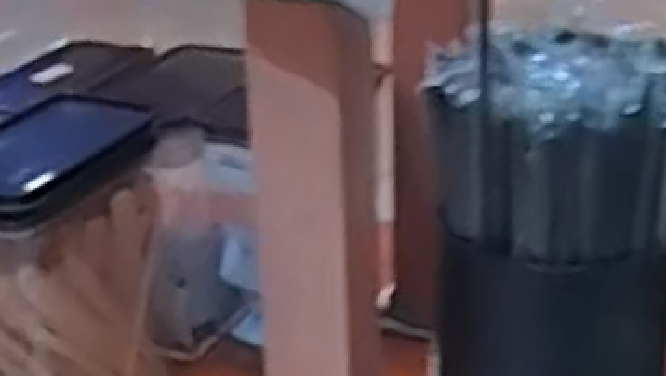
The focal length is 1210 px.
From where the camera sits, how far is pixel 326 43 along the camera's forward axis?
0.576m

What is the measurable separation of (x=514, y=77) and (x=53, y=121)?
271mm

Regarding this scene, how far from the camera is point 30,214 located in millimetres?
633

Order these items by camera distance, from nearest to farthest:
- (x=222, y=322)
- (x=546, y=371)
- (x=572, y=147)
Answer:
1. (x=572, y=147)
2. (x=546, y=371)
3. (x=222, y=322)

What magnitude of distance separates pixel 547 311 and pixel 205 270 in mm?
281

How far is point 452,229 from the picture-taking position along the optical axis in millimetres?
631

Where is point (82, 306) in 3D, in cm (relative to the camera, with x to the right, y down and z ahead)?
(-14.9, 7.0, 71.7)

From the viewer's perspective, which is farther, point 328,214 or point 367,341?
point 367,341

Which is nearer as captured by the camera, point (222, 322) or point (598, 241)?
point (598, 241)

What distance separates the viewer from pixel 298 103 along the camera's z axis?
0.597 metres

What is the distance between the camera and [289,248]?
0.636 metres

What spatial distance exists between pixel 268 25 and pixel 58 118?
17.7cm

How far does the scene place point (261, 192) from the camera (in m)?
0.628

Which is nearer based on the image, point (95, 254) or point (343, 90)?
point (343, 90)

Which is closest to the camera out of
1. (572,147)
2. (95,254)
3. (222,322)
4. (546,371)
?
(572,147)

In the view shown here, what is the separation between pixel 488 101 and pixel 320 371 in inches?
7.16

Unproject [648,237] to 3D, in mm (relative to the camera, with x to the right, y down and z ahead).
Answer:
(157, 25, 614)

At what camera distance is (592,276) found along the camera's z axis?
1.981ft

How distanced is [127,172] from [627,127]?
28.6 centimetres

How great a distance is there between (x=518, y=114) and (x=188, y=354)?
0.341 meters

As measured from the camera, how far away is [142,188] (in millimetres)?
724

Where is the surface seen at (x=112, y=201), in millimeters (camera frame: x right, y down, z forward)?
(-128, 8, 703)

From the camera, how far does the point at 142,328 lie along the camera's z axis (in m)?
0.745
